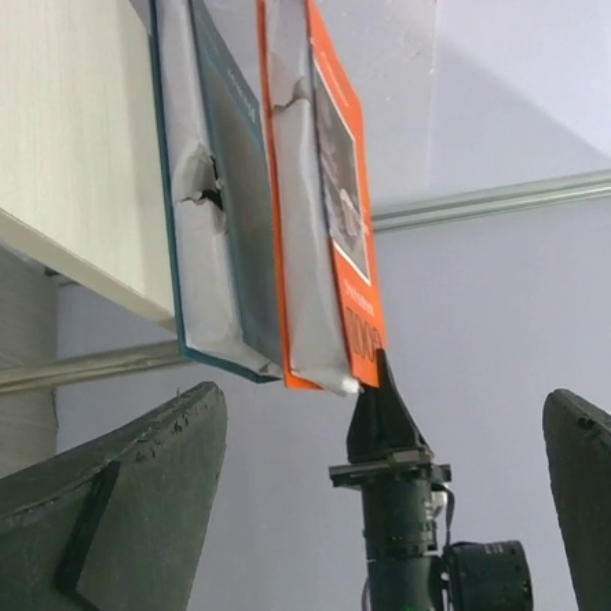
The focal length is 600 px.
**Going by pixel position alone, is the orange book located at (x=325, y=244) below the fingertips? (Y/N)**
N

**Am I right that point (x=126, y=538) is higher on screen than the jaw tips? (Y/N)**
N

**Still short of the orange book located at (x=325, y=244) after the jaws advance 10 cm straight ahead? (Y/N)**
Y

